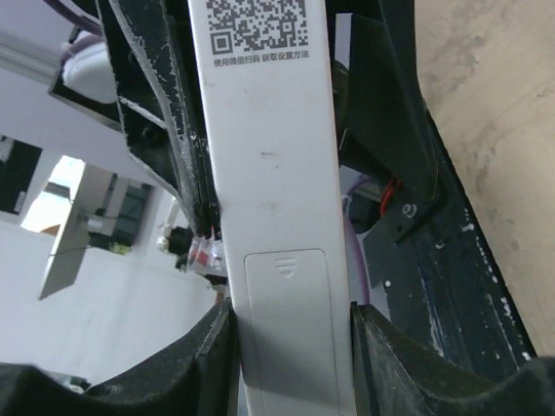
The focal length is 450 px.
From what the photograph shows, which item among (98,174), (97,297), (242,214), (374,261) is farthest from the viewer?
(97,297)

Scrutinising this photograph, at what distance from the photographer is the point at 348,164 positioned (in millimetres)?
443

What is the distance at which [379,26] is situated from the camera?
161 mm

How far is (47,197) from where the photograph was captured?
2.840 metres

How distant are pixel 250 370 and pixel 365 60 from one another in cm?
12.1

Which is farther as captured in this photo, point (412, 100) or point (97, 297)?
point (97, 297)

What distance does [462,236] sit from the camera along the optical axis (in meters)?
0.341

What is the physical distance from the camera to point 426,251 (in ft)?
1.232

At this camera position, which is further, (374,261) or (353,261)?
(353,261)

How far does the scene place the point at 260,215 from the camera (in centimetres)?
12.3

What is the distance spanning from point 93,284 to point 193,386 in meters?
2.932

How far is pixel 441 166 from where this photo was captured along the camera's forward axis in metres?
0.397

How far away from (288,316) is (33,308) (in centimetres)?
291.0

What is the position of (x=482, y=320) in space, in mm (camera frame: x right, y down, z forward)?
(141, 77, 296)

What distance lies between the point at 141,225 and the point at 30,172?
1.781 m

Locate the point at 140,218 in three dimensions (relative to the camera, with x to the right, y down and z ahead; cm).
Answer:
(-88.0, 7.1, 292.2)

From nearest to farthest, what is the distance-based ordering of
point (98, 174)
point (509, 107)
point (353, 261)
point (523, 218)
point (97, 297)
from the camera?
point (523, 218) → point (509, 107) → point (353, 261) → point (98, 174) → point (97, 297)

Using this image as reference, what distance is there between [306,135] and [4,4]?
75.8 centimetres

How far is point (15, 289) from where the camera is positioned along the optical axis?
8.619ft

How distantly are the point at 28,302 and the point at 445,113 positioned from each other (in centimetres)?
279.2

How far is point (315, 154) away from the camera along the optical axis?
0.118 meters

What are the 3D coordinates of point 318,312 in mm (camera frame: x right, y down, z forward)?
(12, 30, 128)

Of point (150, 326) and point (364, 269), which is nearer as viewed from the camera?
point (364, 269)
